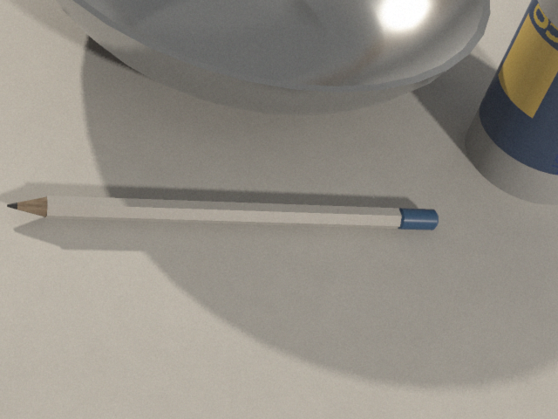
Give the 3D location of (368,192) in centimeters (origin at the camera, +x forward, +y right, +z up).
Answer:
(39.4, 3.2, 0.6)

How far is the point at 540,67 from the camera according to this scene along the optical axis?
38.2 centimetres

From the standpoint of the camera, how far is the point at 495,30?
494mm

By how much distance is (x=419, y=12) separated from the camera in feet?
1.47

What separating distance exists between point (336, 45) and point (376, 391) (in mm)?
166

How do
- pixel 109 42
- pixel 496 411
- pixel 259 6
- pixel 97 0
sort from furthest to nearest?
pixel 259 6, pixel 97 0, pixel 109 42, pixel 496 411

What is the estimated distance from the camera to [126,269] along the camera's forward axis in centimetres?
34.0

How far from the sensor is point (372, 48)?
0.44 m

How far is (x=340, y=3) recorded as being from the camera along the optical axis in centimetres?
46.6

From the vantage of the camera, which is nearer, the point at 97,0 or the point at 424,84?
the point at 424,84

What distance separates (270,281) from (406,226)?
57 millimetres

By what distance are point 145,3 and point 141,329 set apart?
15.9 centimetres

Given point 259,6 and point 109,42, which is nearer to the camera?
point 109,42

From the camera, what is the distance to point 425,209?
1.263ft

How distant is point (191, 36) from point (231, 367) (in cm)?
15.3

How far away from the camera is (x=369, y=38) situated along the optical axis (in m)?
0.45

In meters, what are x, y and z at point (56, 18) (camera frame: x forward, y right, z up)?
(0.419, -0.083, 0.071)
